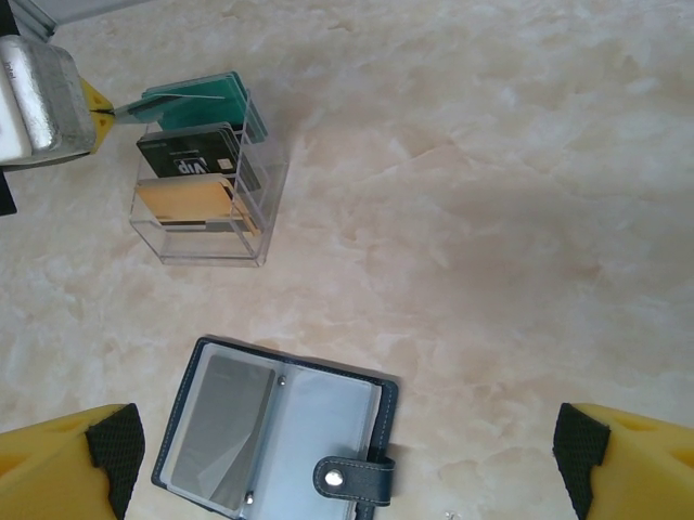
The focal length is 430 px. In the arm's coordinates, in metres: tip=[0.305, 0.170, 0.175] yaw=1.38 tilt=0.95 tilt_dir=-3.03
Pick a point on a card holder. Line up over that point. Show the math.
Card holder: at (275, 436)
Where the gripper would land: (464, 446)
Offset right in the picture ≈ -0.113 m
Offset up in the picture ≈ 0.008 m
Picture right, in the arm's axes = (cos(yaw), sin(yaw)) = (cos(1.38), sin(1.38)) = (0.190, 0.982)
Picture up, in the arm's axes = (-sin(yaw), cos(yaw)) = (-0.982, 0.190)
Move = offset right × picture right + offset up × picture up = -0.113 × (0.190, 0.982) + 0.008 × (-0.982, 0.190) = (-0.029, -0.109) m
Goal = tip + move = (0.305, 0.170) + (-0.029, -0.109) = (0.276, 0.061) m
Distance to move = √((-0.029)² + (-0.109)²) = 0.113 m
Lined up already (within 0.02 m)? 0.113 ≥ 0.02, so no
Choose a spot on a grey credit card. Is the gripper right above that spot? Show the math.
Grey credit card: at (213, 466)
Where the gripper would land: (464, 446)
Offset right in the picture ≈ -0.157 m
Offset up in the picture ≈ -0.010 m
Picture right, in the arm's axes = (cos(yaw), sin(yaw)) = (cos(1.38), sin(1.38)) = (0.190, 0.982)
Picture up, in the arm's axes = (-sin(yaw), cos(yaw)) = (-0.982, 0.190)
Move = offset right × picture right + offset up × picture up = -0.157 × (0.190, 0.982) + (-0.010) × (-0.982, 0.190) = (-0.020, -0.156) m
Goal = tip + move = (0.305, 0.170) + (-0.020, -0.156) = (0.285, 0.014) m
Distance to move = √((-0.020)² + (-0.156)²) = 0.157 m
Lined up (within 0.02 m)? 0.157 ≥ 0.02, so no
